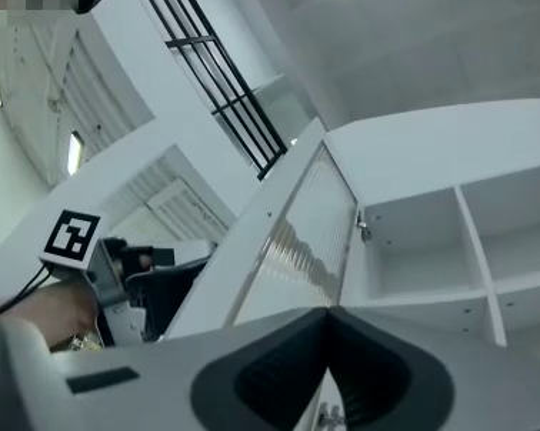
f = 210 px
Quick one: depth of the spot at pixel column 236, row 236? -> about 27.1 centimetres
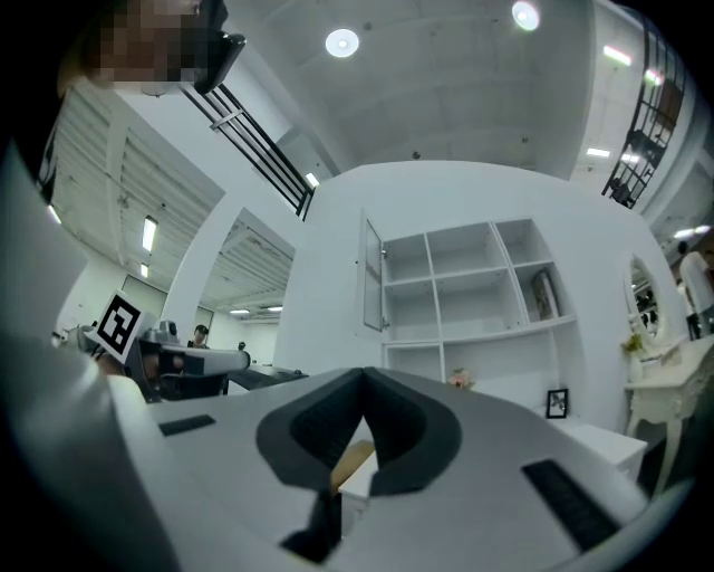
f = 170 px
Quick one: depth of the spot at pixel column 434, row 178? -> about 150.8 centimetres
